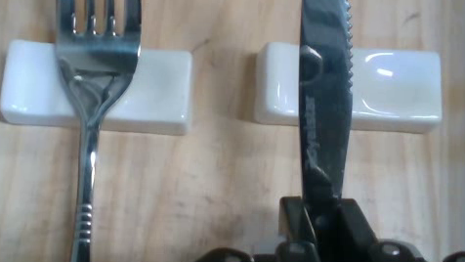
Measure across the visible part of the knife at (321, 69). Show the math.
Real size ≈ 1.4 cm
Opposite edges: (299, 69), (349, 69)
Size in the image = 349 − 299 = 50 px
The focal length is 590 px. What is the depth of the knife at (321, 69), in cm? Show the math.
Distance from the camera = focal length × real size / size in the image = 590 × 1.4 / 50 = 16.5 cm
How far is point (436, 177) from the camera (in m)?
0.25
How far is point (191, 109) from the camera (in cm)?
25.0
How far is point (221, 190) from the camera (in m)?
0.24
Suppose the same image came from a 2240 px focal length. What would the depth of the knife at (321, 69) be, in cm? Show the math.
Distance from the camera = focal length × real size / size in the image = 2240 × 1.4 / 50 = 62.7 cm
